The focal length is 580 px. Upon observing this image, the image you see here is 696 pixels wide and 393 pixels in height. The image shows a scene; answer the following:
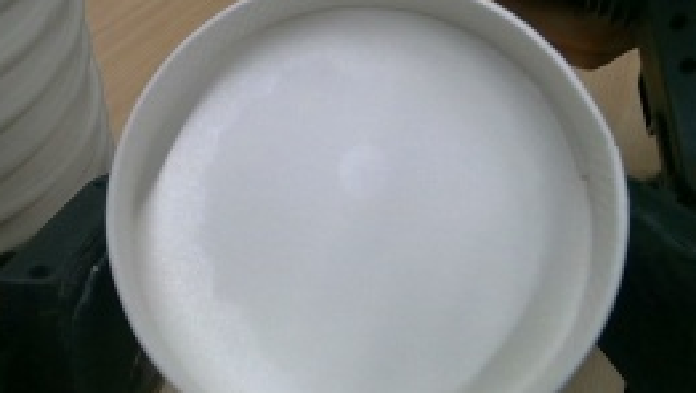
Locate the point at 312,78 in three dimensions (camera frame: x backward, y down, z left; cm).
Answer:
(-7.9, -1.6, 0.5)

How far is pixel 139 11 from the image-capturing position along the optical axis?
0.376 metres

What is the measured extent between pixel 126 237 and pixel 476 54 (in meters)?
0.053

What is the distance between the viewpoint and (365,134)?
0.255ft

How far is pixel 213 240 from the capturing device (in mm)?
76

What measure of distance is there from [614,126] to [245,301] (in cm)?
35.6

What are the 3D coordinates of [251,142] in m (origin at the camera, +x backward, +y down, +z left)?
(-0.078, -0.007, 0.013)

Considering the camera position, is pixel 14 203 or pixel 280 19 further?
pixel 14 203

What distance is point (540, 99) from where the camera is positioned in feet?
0.257

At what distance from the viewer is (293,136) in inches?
3.07

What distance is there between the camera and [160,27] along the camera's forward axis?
1.213 feet

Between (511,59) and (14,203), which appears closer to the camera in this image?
(511,59)

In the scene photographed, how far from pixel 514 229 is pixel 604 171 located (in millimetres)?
13

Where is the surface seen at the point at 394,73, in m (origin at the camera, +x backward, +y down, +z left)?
(-0.079, -0.017, -0.006)

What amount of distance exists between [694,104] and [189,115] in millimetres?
103

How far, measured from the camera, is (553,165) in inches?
3.04

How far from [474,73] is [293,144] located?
0.086 feet

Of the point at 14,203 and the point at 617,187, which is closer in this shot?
the point at 617,187

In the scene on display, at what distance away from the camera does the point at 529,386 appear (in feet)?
0.229

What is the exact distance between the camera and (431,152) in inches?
3.05
